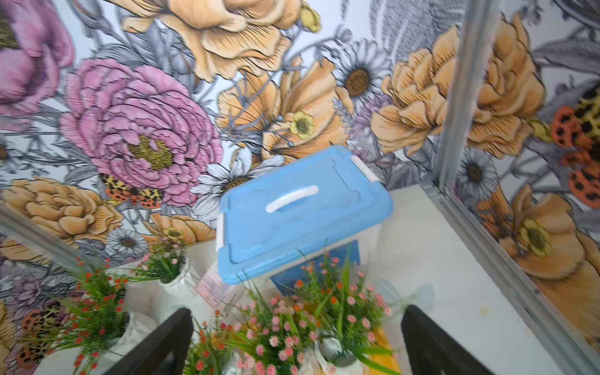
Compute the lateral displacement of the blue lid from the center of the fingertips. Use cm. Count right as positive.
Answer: 1.2
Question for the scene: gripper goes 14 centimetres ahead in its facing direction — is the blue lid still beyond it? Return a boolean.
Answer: true
